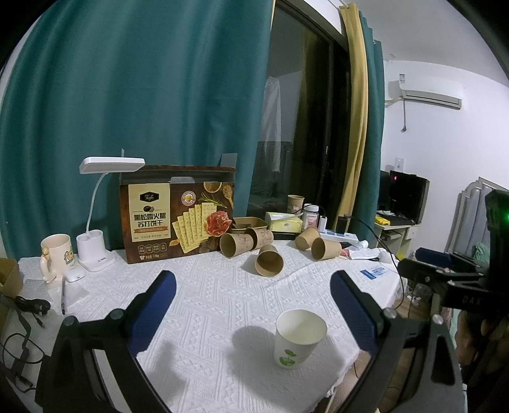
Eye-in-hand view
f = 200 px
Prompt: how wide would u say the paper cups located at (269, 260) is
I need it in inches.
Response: 3.0 inches

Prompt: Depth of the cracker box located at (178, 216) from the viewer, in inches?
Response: 19.9 inches

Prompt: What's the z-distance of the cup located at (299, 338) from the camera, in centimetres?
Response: 21.8 centimetres

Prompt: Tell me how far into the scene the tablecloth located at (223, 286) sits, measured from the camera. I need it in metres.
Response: 0.440 metres

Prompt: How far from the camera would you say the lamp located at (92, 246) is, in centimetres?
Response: 38.9 centimetres

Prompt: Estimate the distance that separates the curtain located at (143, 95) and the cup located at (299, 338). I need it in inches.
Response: 26.6 inches

